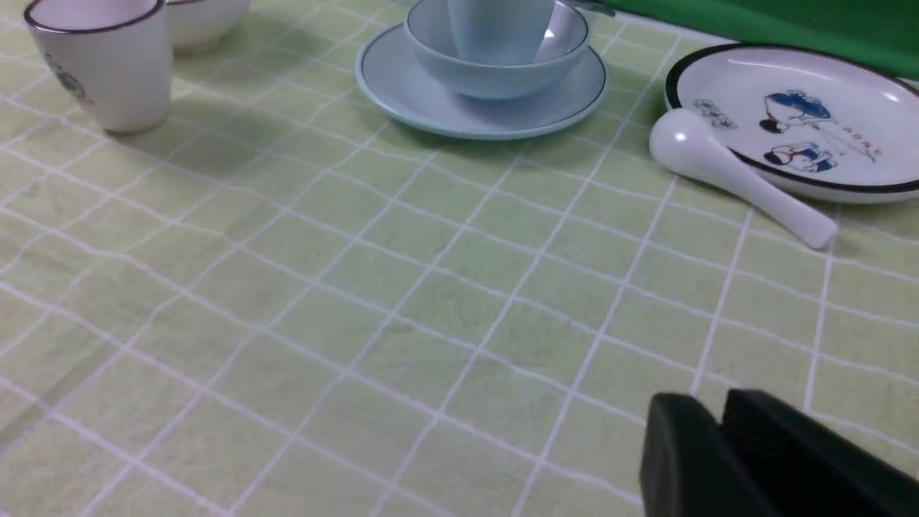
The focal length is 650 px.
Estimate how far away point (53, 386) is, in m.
0.288
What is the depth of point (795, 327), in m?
0.333
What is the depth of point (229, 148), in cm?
42.6
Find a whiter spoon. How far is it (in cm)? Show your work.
Position in the image: (691, 151)
Endpoints: (654, 125), (835, 233)
Size in pixels = sqrt((835 - 654)^2 + (233 - 125)^2) = 211 px
Actual size: about 12.7 cm
Distance from the camera = focal length * actual size / size in pixels = 650 * 12.7 / 211 = 39.1 cm
